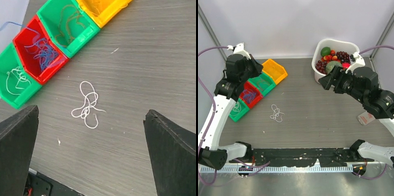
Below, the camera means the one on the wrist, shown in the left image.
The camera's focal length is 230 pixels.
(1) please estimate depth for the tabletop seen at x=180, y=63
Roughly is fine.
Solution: Roughly 50 cm.
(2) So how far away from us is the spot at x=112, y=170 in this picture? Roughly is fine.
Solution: Roughly 54 cm.
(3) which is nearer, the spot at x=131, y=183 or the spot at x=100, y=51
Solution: The spot at x=131, y=183.
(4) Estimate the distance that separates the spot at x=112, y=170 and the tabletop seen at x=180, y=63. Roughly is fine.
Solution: Roughly 29 cm.
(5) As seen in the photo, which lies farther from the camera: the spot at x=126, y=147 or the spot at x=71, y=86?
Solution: The spot at x=71, y=86.
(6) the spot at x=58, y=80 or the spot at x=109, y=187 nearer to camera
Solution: The spot at x=109, y=187.
